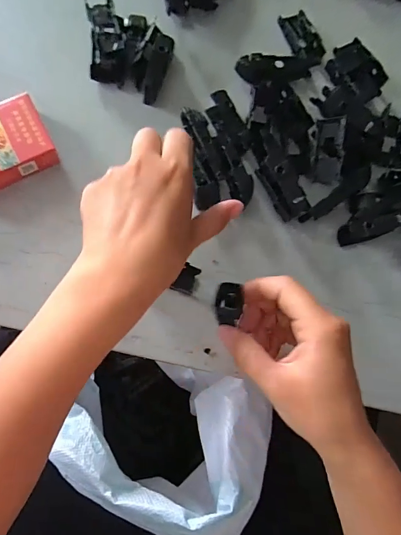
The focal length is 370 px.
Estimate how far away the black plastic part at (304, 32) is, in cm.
34.1
